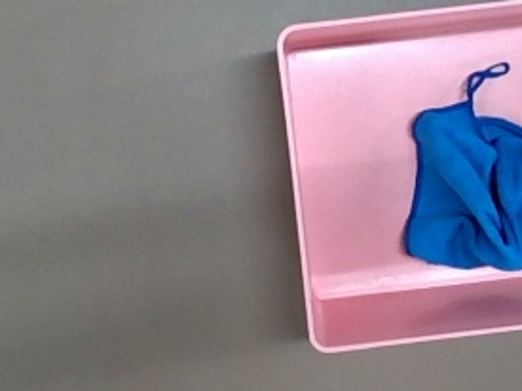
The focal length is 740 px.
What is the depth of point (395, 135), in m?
0.62
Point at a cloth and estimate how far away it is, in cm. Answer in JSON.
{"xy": [479, 215], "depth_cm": 55.5}
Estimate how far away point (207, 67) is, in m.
0.61
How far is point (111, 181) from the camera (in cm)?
63.0
